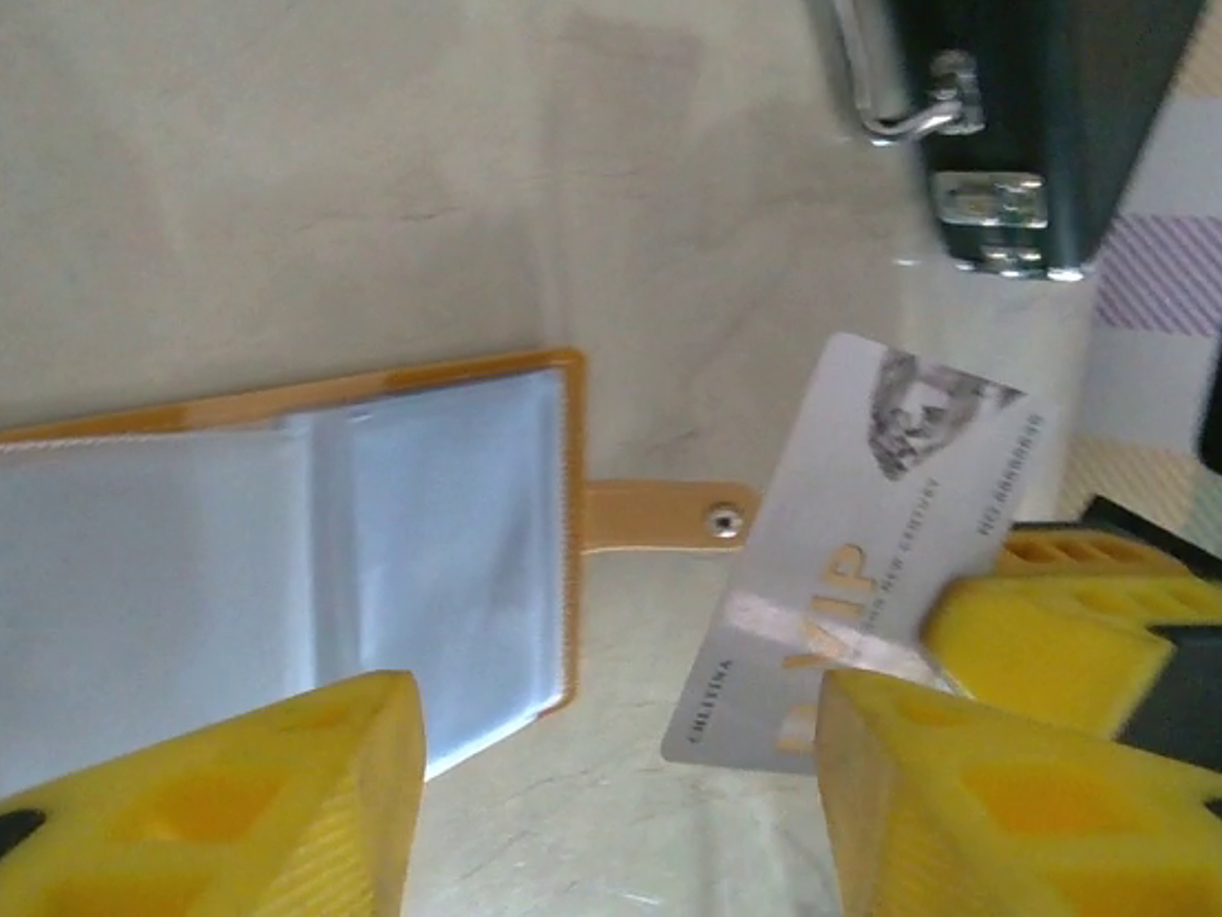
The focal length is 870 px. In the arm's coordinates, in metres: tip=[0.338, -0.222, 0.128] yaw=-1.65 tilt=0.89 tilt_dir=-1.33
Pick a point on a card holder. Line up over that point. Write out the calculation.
Card holder: at (272, 564)
Where the gripper would land: (188, 510)
Offset right in the picture ≈ 0.014 m
Offset up in the picture ≈ -0.016 m
Picture right, in the arm's axes = (cos(yaw), sin(yaw)) = (cos(-1.65), sin(-1.65)) = (-0.079, -0.997)
Picture up, in the arm's axes = (-sin(yaw), cos(yaw)) = (0.997, -0.079)
Move = offset right · picture right + offset up · picture up = 0.014 · (-0.079, -0.997) + (-0.016) · (0.997, -0.079) = (-0.017, -0.013) m
Goal = tip + move = (0.338, -0.222) + (-0.017, -0.013) = (0.321, -0.235) m
Length of the move = √((-0.017)² + (-0.013)²) = 0.021 m
Lined up already (within 0.02 m)? 0.021 ≥ 0.02, so no
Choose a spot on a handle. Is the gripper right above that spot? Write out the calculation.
Handle: at (845, 23)
Where the gripper would land: (188, 510)
Offset right in the picture ≈ 0.222 m
Offset up in the picture ≈ 0.112 m
Picture right, in the arm's axes = (cos(yaw), sin(yaw)) = (cos(-1.65), sin(-1.65)) = (-0.079, -0.997)
Picture up, in the arm's axes = (-sin(yaw), cos(yaw)) = (0.997, -0.079)
Move = offset right · picture right + offset up · picture up = 0.222 · (-0.079, -0.997) + 0.112 · (0.997, -0.079) = (0.094, -0.230) m
Goal = tip + move = (0.338, -0.222) + (0.094, -0.230) = (0.432, -0.452) m
Length of the move = √(0.094² + (-0.230)²) = 0.248 m
Lined up (within 0.02 m)? 0.248 ≥ 0.02, so no
